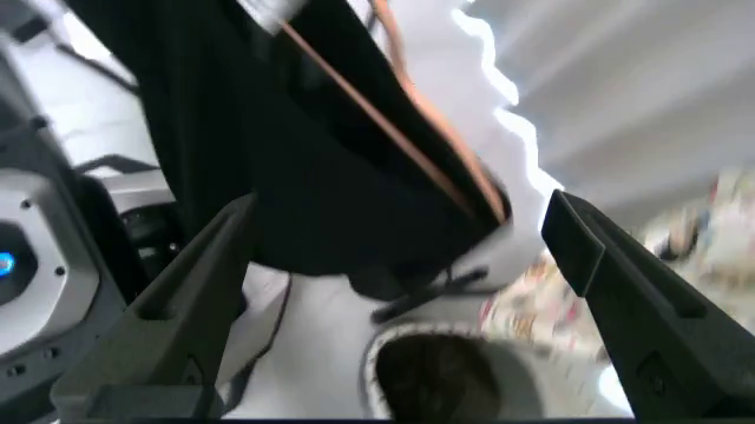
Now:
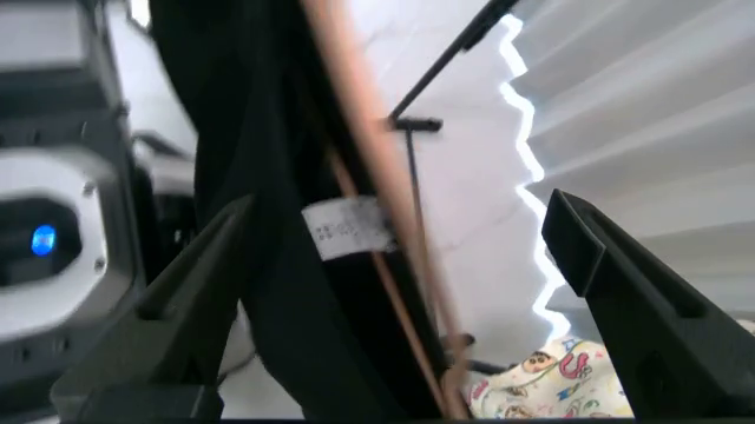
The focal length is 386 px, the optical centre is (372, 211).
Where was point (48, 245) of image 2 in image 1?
[7, 266]
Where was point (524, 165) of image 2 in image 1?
[496, 90]
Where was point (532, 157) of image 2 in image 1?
[503, 78]
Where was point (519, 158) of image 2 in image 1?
[490, 84]
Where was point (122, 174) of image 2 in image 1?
[57, 182]
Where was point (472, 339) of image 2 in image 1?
[482, 273]
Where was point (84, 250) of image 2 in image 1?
[41, 260]
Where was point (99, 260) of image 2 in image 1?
[59, 267]
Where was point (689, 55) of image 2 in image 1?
out of view
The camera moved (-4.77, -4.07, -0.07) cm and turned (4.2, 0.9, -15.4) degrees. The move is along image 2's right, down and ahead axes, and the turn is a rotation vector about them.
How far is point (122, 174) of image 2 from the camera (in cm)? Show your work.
In image 1: (57, 182)
Lens distortion: small
Corrected for the turn = (57, 182) rotated by (-4.2, -0.9, 15.4) degrees = (66, 126)
Shift in x = 66 - 122 = -56 px
Pixels from centre = 66 - 372 = -306 px
Depth = (focal length · move right - pixels from centre · move ahead) / shift = (386 · (-4.77) - (-306) · (-0.07)) / (-56) = (-1841.22 - 21.42) / (-56) = -1862.64 / (-56) = 33.3 cm
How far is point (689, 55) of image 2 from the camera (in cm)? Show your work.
In image 1: out of view, so can't triangulate
Estimated depth ≈ 96.5 cm
